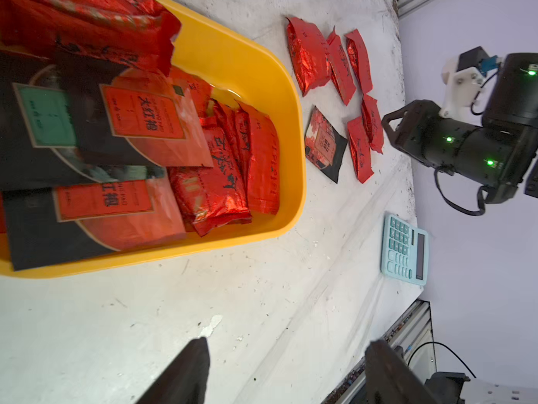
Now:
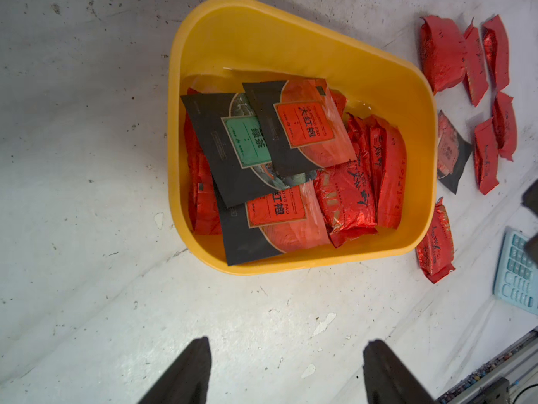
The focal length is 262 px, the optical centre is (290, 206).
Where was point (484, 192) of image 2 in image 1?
[362, 181]
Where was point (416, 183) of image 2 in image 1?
[289, 169]
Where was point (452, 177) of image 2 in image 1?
[332, 168]
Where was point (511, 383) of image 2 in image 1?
[405, 350]
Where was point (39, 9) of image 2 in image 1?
out of view
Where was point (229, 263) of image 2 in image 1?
[17, 267]
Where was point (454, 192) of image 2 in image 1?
[336, 182]
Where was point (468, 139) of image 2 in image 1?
[343, 134]
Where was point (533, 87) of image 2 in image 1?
[393, 94]
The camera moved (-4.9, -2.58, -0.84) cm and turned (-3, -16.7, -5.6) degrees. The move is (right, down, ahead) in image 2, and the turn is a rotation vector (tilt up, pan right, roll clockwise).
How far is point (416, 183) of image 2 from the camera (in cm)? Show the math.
Match in image 1: (289, 169)
Lens distortion: small
With the camera's turn undone = (289, 169) rotated by (3, 16.7, 5.6) degrees = (372, 157)
Parallax in x = 372 - 416 = -44 px
Pixels from centre = 372 - 290 = 82 px
Depth = (focal length * move right - pixels from centre * move ahead) / parallax = (262 * (-4.9) - 82 * (-0.84)) / (-44) = (-1283.8 - (-68.88)) / (-44) = -1214.92 / (-44) = 27.6 cm
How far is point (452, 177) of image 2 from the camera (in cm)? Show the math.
Match in image 1: (332, 168)
Lens distortion: small
With the camera's turn undone = (332, 168) rotated by (3, 16.7, 5.6) degrees = (422, 158)
Parallax in x = 422 - 452 = -30 px
Pixels from centre = 422 - 290 = 132 px
Depth = (focal length * move right - pixels from centre * move ahead) / parallax = (262 * (-4.9) - 132 * (-0.84)) / (-30) = (-1283.8 - (-110.88)) / (-30) = -1172.92 / (-30) = 39.1 cm
